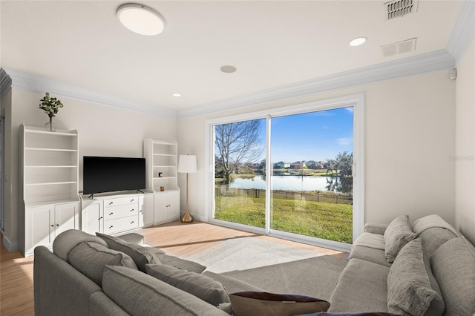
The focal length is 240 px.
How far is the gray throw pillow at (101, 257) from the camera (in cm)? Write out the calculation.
Opposite edges: (67, 257), (137, 269)
True span ≈ 40.3 cm
Span in pixels = √((137 - 67)² + (269 - 257)²) = 71 px
Depth = focal length × true span / span in pixels = 240 × 40.3 / 71 = 136.2 cm
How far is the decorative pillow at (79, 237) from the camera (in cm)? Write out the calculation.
Opposite edges: (53, 253), (99, 237)
True span ≈ 33.8 cm
Span in pixels = √((99 - 53)² + (253 - 237)²) = 49 px
Depth = focal length × true span / span in pixels = 240 × 33.8 / 49 = 165.6 cm
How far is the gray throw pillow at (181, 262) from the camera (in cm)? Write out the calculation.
Opposite edges: (156, 257), (205, 270)
True span ≈ 39.2 cm
Span in pixels = √((205 - 156)² + (270 - 257)²) = 51 px
Depth = focal length × true span / span in pixels = 240 × 39.2 / 51 = 184.5 cm
